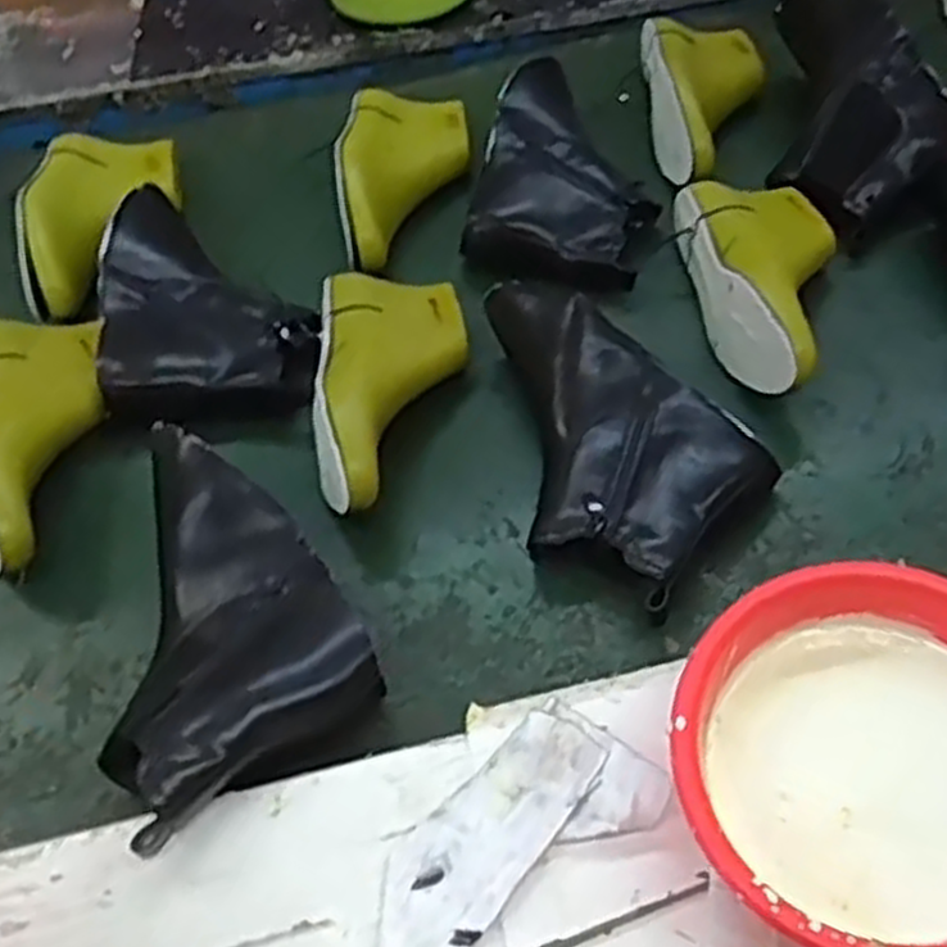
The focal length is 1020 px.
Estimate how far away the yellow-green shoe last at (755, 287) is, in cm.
76.5
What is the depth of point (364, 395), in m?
0.694
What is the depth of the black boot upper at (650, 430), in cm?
68.8
